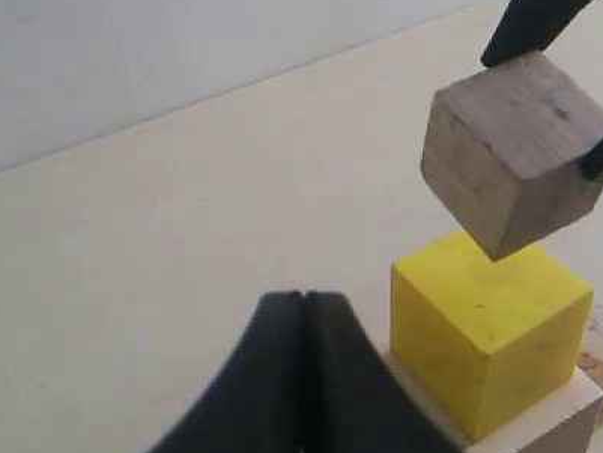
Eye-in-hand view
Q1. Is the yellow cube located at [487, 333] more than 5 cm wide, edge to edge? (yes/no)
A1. Yes

